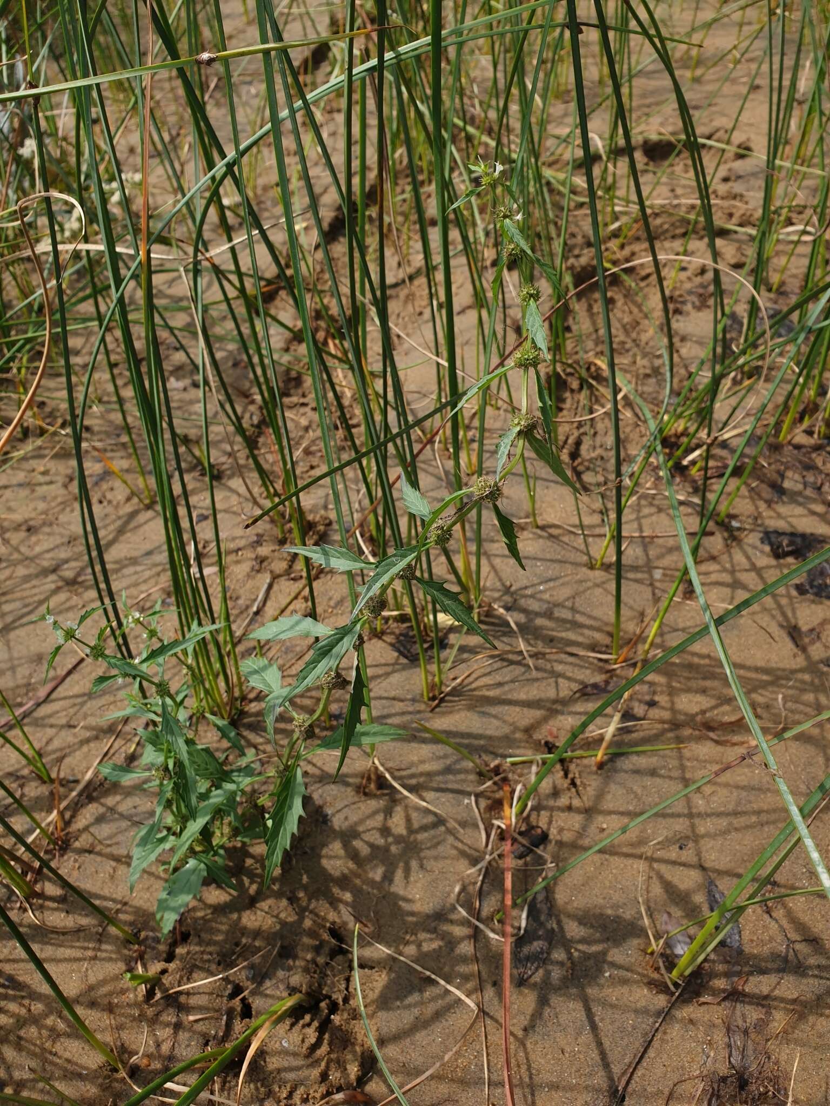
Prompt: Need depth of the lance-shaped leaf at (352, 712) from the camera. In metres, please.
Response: 0.523

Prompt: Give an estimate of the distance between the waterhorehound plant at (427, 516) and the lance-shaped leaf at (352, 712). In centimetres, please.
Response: 9.2

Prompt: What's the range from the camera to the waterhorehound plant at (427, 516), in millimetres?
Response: 520

